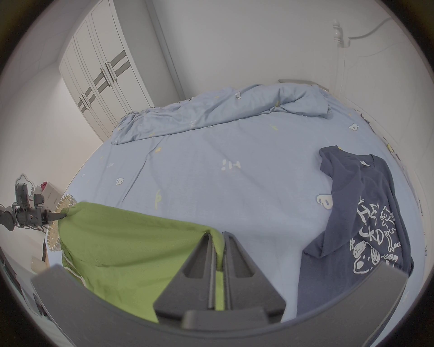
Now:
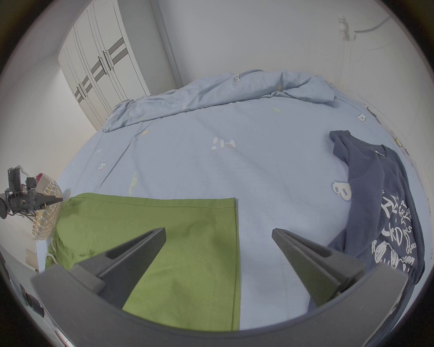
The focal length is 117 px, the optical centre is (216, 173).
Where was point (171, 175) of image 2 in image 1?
[191, 193]
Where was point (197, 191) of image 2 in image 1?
[214, 205]
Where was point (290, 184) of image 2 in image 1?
[282, 198]
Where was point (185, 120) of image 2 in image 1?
[194, 139]
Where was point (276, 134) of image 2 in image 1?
[273, 155]
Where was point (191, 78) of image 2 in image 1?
[192, 87]
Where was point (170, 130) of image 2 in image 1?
[183, 149]
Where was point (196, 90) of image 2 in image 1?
[202, 108]
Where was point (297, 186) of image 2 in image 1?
[288, 199]
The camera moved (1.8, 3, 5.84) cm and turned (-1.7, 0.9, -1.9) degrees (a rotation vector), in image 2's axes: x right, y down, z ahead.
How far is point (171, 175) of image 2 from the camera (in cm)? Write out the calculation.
Same point in image 1: (191, 193)
Lens distortion: small
With the camera's turn undone = (191, 193) rotated by (1.7, -0.9, 1.9) degrees = (189, 189)
Parallax in x = 189 - 171 = 18 px
Pixels from centre = 189 - 216 = -27 px
Depth = (focal length × move right - pixels from centre × move ahead) / parallax = (117 × 1.8 - (-27) × 5.84) / 18 = (210.6 - (-157.68)) / 18 = 368.28 / 18 = 20.5 cm
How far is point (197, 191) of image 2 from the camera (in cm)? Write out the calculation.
Same point in image 1: (214, 205)
Lens distortion: small
With the camera's turn undone = (214, 205) rotated by (1.7, -0.9, 1.9) degrees = (211, 201)
Parallax in x = 211 - 197 = 14 px
Pixels from centre = 211 - 216 = -5 px
Depth = (focal length × move right - pixels from centre × move ahead) / parallax = (117 × 1.8 - (-5) × 5.84) / 14 = (210.6 - (-29.2)) / 14 = 239.8 / 14 = 17.1 cm
